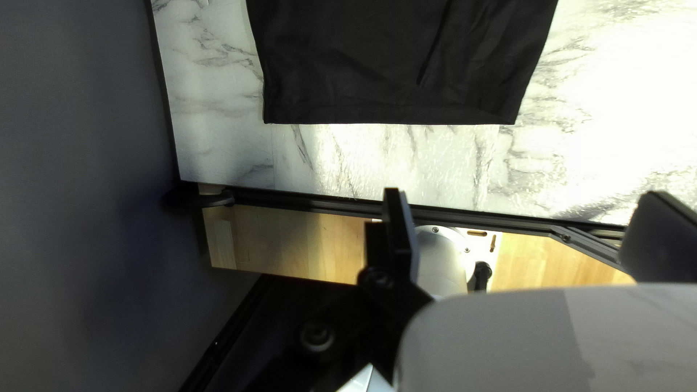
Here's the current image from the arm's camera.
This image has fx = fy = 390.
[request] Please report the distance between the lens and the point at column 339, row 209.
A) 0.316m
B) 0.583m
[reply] B
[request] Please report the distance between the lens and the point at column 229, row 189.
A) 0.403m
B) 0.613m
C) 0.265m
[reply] B
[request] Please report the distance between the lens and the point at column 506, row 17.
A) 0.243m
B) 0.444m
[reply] B
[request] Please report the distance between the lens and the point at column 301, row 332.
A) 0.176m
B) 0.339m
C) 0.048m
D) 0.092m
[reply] D
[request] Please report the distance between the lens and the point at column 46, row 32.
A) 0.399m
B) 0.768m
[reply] A
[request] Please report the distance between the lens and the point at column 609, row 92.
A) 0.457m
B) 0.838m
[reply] A
